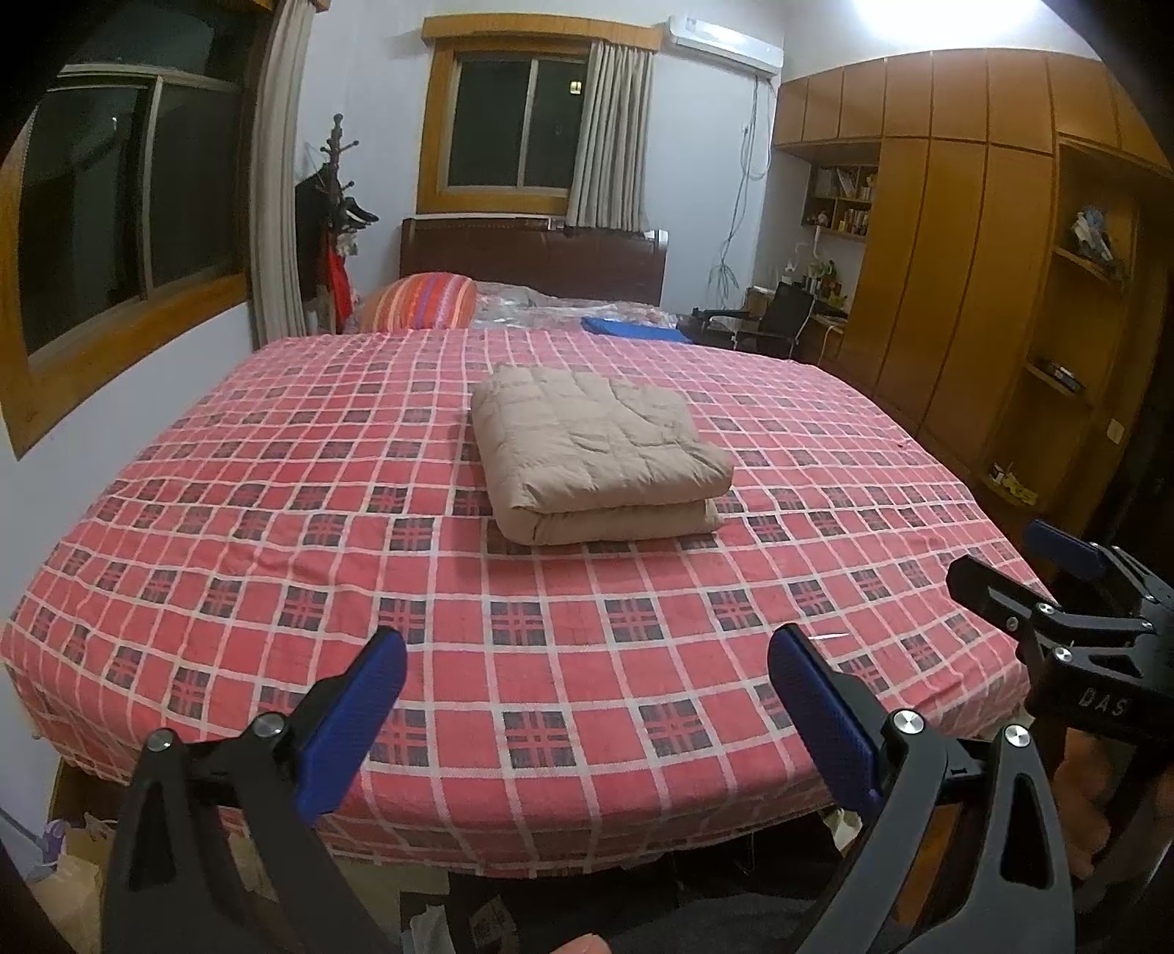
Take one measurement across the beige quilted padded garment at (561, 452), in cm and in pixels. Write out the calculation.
Actual span ≈ 22.8 cm
Edges: (480, 458), (708, 442)
Span in pixels = √((708 − 480)² + (458 − 442)²) = 229 px
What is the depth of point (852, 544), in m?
0.484
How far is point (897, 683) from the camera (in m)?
0.317
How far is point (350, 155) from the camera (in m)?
2.229
